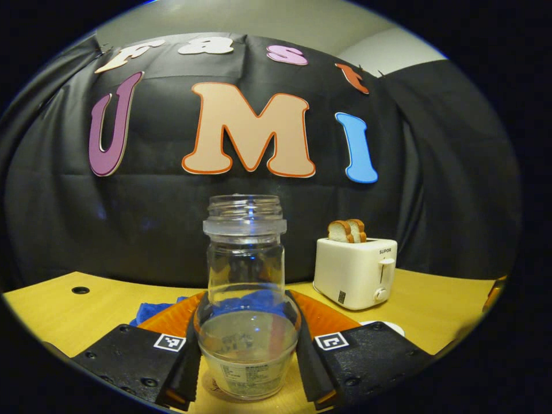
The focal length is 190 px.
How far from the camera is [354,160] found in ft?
1.96

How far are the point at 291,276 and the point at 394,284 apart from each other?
34.5 cm

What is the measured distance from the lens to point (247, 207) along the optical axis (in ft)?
0.30

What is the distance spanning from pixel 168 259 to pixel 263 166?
1.227ft

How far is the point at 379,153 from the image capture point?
0.65 m

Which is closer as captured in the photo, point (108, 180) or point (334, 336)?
point (334, 336)

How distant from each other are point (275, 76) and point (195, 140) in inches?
16.47

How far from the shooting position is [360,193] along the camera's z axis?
0.60 metres

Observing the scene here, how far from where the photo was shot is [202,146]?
0.41m

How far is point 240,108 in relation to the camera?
44.4 centimetres

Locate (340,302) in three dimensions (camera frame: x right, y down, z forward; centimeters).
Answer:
(16.0, 25.1, 36.1)

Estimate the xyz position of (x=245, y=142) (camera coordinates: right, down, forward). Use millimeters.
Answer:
(-76, -190, 448)

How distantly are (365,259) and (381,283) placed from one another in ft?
0.32

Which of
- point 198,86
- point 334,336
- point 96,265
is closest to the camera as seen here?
point 334,336

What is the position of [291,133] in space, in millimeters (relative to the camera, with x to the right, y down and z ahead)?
(52, -243, 497)

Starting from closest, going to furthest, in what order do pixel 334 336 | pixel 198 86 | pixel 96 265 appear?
pixel 334 336 → pixel 96 265 → pixel 198 86

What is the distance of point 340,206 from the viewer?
0.56 m

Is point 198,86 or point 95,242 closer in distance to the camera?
point 95,242

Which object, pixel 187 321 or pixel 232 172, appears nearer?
pixel 187 321

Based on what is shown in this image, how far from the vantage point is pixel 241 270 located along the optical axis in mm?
84

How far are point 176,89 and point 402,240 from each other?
1092 mm

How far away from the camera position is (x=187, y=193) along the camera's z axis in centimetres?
42.0

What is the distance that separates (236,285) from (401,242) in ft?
2.83
